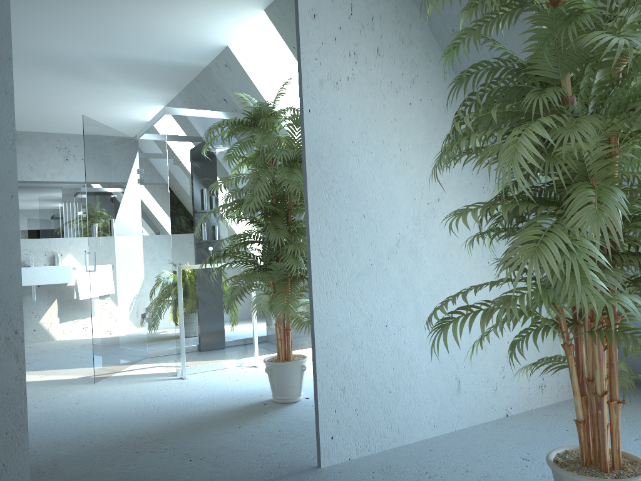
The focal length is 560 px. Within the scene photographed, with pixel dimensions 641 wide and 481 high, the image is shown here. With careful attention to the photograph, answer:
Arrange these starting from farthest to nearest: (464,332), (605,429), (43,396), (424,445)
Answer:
(464,332), (424,445), (43,396), (605,429)

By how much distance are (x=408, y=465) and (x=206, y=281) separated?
1160 mm

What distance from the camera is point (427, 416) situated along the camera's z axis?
2678 mm

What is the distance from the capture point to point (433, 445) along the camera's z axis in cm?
258

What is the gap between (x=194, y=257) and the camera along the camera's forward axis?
2.16 metres

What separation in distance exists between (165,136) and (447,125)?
1.43m

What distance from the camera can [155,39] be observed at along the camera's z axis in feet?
6.93

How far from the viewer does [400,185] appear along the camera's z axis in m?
2.65

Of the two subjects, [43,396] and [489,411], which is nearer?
[43,396]

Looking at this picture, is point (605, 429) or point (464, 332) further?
point (464, 332)

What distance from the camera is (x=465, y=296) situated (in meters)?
1.62

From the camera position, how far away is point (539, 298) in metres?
1.58

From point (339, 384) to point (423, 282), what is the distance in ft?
2.14

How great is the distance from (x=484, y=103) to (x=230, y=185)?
3.33ft

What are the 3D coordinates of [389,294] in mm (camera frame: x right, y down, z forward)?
(323, 250, 2593)

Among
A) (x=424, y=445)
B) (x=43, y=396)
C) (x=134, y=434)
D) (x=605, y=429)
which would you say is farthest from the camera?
(x=424, y=445)

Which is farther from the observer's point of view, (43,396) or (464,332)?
(464,332)

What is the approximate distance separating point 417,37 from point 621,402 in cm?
189

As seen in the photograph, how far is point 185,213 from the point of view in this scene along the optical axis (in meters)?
2.14

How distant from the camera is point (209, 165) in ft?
7.21

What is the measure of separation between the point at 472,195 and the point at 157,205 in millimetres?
1617

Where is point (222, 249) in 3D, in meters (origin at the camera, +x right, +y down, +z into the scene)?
(-0.39, 0.04, 2.21)

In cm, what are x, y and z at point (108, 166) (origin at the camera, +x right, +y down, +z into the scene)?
(-77, -27, 201)
